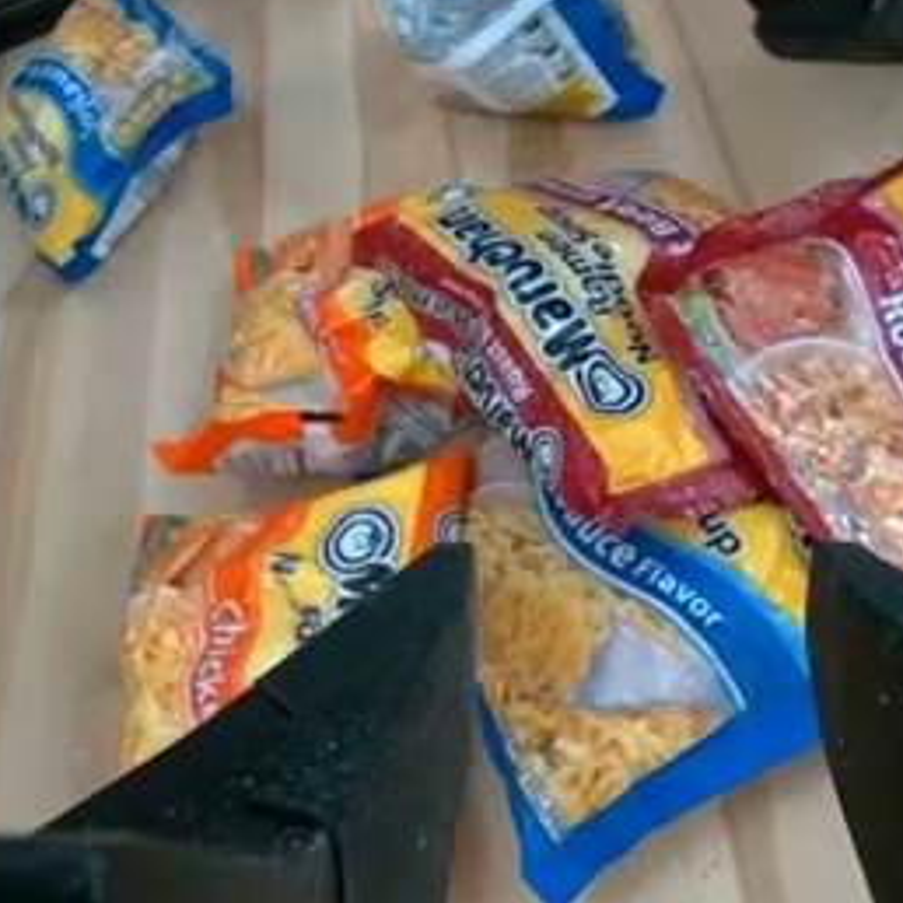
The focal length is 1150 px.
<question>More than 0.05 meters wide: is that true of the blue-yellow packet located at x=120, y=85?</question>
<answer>Yes.</answer>
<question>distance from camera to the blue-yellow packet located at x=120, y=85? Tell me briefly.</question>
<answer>The camera is separated from the blue-yellow packet located at x=120, y=85 by 0.487 meters.</answer>
